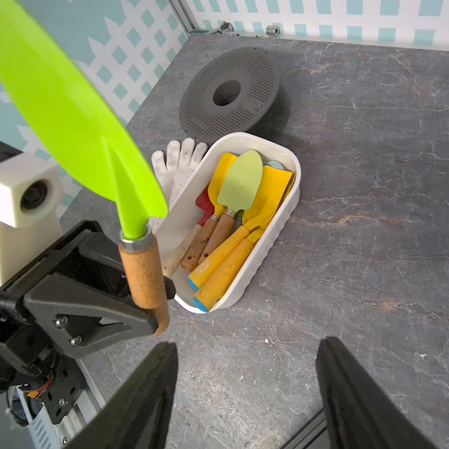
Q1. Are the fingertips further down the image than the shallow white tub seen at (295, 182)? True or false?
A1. true

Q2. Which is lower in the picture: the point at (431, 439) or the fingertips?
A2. the point at (431, 439)

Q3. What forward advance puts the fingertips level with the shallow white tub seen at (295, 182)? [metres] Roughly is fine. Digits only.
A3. 0.26

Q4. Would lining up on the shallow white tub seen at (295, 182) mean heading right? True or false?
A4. true

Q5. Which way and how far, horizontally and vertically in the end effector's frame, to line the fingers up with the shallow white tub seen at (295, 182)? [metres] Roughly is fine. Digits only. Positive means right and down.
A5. (0.06, 0.02)

